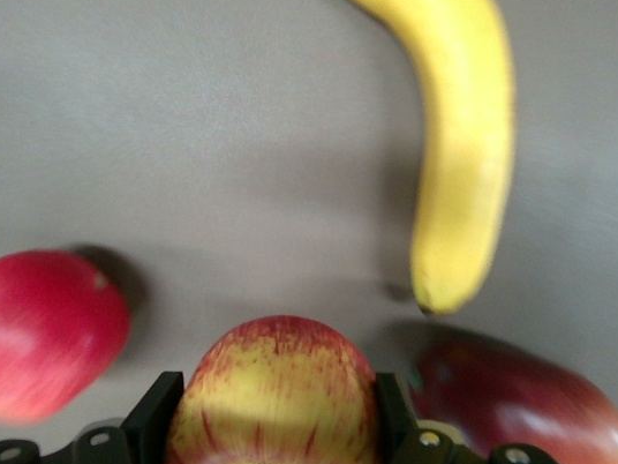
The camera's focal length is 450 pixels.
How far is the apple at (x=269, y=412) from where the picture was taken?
0.124 m
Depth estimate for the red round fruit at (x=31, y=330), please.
0.183 m
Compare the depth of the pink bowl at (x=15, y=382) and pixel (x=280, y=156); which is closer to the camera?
I can't spot any pink bowl.
